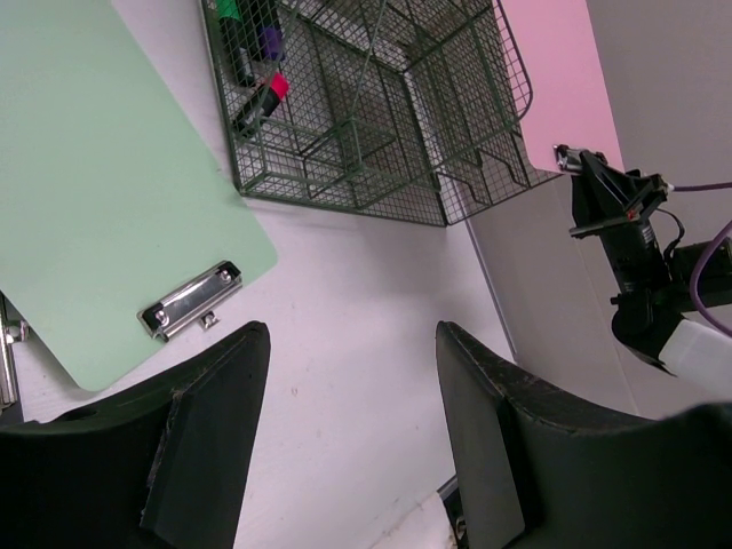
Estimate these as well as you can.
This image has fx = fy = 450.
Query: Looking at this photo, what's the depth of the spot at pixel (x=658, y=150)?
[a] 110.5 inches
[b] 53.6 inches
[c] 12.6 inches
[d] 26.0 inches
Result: d
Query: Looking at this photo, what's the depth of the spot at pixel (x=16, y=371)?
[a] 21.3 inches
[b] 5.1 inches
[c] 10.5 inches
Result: c
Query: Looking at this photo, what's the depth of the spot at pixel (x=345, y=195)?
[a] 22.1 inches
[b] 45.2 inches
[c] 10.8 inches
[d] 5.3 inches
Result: a
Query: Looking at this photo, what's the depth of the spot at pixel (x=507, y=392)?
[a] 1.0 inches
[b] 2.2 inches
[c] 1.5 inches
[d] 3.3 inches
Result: d
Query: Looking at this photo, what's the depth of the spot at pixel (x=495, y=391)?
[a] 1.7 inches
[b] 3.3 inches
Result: b
